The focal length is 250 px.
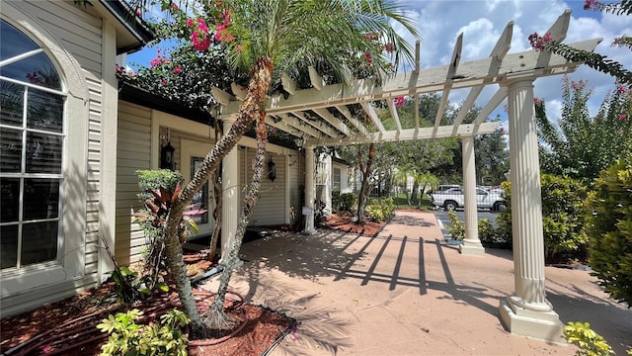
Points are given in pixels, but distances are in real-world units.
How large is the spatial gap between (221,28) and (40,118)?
2409 mm

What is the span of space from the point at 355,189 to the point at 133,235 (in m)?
16.7

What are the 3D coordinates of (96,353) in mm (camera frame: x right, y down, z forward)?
(-1931, 1540, 2223)

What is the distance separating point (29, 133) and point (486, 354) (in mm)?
5467

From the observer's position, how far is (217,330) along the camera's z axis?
256 cm

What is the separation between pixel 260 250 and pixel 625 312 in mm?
6112

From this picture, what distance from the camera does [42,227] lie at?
9.82 ft

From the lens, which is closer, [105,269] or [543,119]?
[105,269]

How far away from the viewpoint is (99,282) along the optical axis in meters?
3.51

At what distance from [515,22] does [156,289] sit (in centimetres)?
557

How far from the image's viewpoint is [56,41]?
3.11 meters

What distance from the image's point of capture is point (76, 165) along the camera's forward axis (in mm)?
3248

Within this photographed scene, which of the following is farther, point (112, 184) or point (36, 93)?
point (112, 184)

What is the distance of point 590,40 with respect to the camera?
8.92 ft

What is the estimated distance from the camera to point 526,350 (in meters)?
2.54

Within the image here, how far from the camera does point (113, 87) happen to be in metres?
3.69

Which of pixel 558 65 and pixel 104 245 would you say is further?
pixel 104 245

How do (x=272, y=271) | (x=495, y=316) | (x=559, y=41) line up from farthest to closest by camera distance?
(x=272, y=271) → (x=495, y=316) → (x=559, y=41)

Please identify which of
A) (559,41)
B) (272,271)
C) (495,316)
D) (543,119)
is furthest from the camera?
(543,119)

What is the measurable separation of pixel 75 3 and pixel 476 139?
33.0 metres

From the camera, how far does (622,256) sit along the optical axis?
2.83 metres

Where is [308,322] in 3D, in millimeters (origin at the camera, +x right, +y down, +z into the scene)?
(-88, 1710, 2990)

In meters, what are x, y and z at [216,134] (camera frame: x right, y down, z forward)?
(-1.99, -0.86, 5.06)
